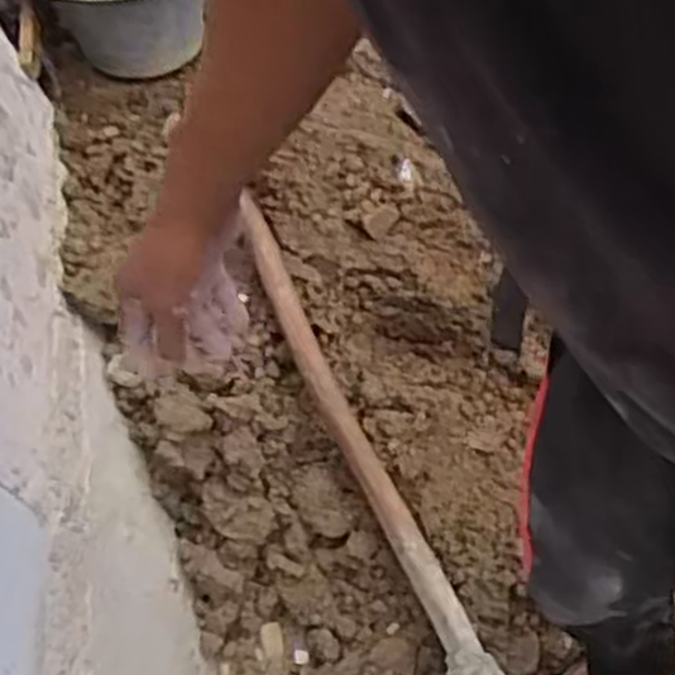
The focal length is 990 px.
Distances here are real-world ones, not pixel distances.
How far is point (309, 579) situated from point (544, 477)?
638mm

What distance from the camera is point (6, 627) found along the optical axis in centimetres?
92.4

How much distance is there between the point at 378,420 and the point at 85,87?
0.632 m

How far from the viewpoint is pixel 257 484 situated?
48.75 inches

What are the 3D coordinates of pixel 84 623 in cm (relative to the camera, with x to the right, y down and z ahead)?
(-25.4, 29.3, 102.9)

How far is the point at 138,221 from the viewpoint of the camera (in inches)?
50.70

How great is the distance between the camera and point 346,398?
1.244 m

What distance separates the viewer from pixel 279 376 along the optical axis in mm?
1263

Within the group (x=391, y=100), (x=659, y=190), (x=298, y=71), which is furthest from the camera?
(x=391, y=100)

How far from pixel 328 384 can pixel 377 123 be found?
0.359 meters

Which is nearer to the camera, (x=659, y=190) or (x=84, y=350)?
(x=659, y=190)

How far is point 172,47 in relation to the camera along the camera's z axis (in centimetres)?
137.0

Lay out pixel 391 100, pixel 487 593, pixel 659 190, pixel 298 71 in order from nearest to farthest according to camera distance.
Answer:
pixel 659 190 → pixel 298 71 → pixel 487 593 → pixel 391 100

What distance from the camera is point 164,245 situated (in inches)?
26.01

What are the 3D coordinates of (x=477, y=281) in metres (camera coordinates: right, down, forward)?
(0.180, -0.070, 1.267)

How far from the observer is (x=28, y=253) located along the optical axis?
1176mm

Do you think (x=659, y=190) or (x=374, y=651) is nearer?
(x=659, y=190)

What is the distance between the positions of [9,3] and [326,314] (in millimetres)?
535

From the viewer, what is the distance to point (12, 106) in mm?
1235

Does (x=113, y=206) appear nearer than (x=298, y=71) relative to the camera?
No

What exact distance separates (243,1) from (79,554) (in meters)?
0.687

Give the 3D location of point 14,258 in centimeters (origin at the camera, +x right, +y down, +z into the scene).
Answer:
(-33.6, -7.8, 113.8)

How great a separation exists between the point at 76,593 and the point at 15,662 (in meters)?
0.124
